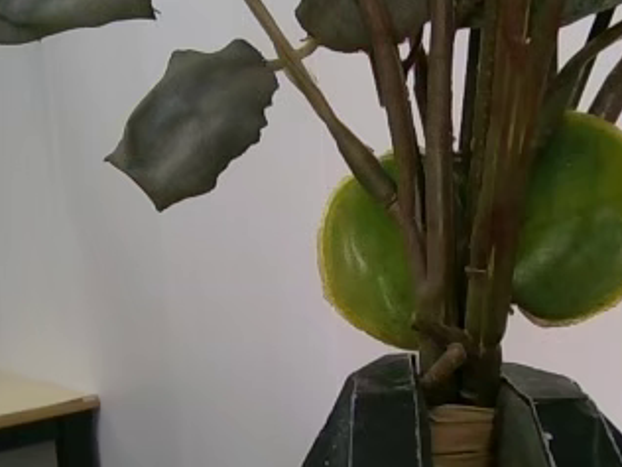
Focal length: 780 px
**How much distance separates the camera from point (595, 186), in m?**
Close to 0.09 m.

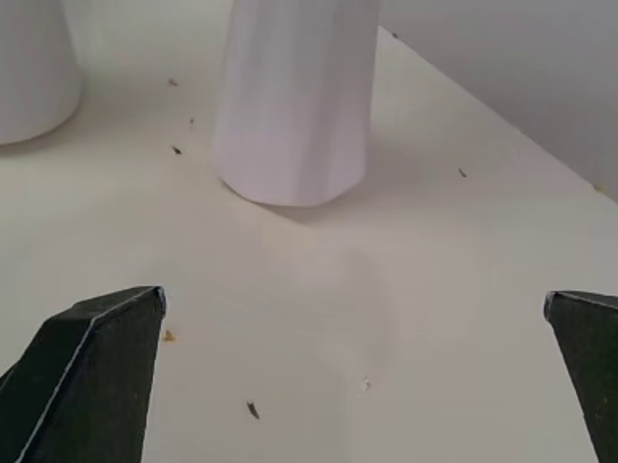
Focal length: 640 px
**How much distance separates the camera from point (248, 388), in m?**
Close to 0.23 m.

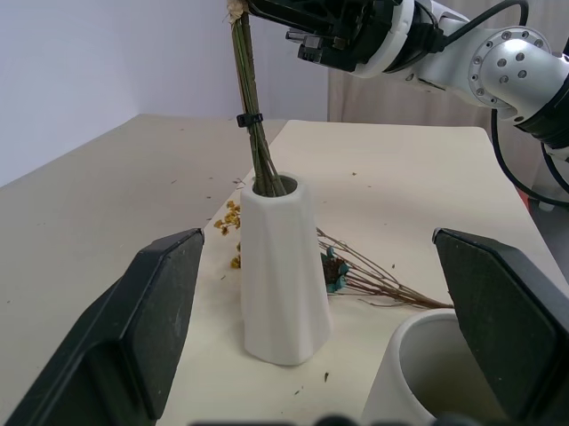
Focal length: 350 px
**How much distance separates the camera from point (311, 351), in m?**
Close to 0.26 m.

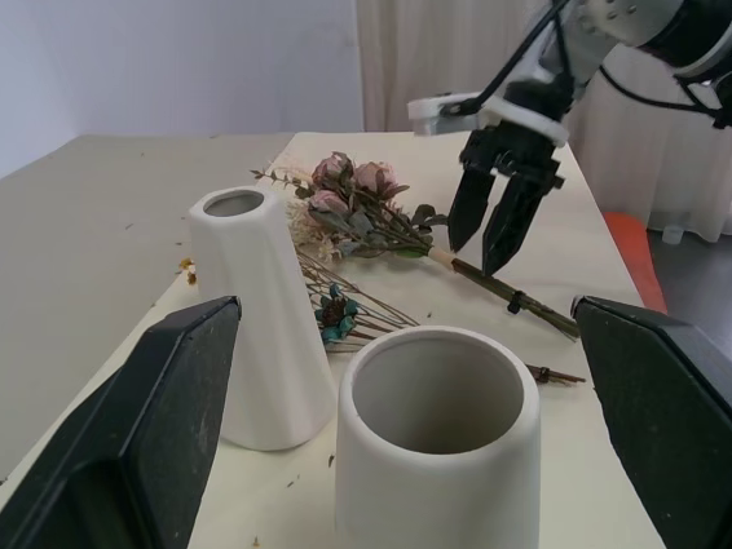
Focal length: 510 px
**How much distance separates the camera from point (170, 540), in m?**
Close to 0.07 m.

